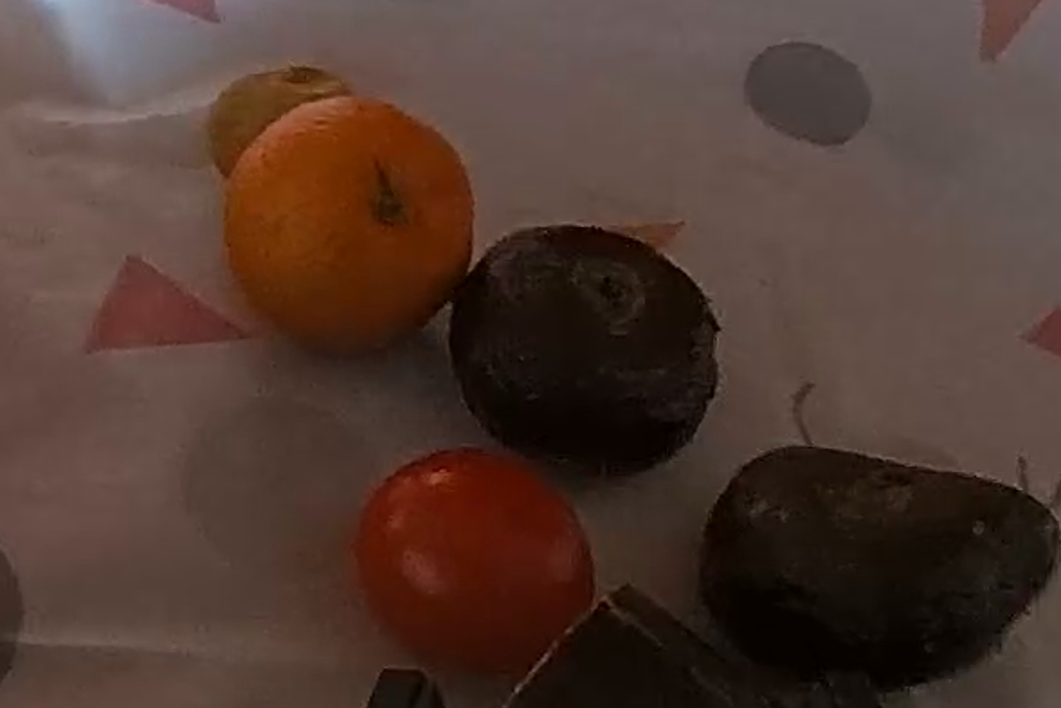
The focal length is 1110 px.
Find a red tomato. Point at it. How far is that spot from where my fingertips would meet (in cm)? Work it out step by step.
Where the fingertips would meet: at (615, 696), depth ~ 13.1 cm
Red tomato: at (471, 553), depth ~ 13.5 cm
Ahead = object depth - fingertip depth = 13.5 - 13.1 = 0.4 cm
Right of the fingertips ~ -1.8 cm
Down from the fingertips ~ -1.7 cm
Total distance = sqrt(ahead**2 + right**2 + down**2) = sqrt(0.4**2 + (-1.8)**2 + (-1.7)**2) = 2.5 cm
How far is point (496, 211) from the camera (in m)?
0.209
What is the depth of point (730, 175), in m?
0.234
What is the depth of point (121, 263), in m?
0.175
